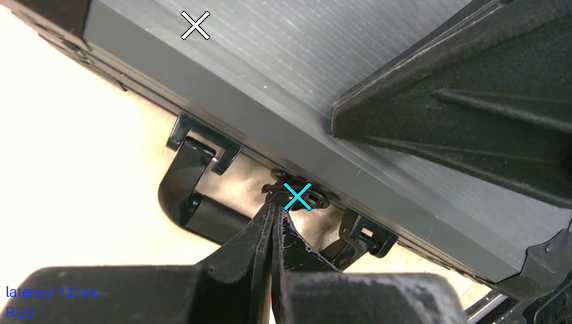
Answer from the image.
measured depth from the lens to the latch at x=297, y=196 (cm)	16.2
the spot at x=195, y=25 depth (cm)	9.4
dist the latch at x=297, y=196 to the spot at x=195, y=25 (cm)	9.9
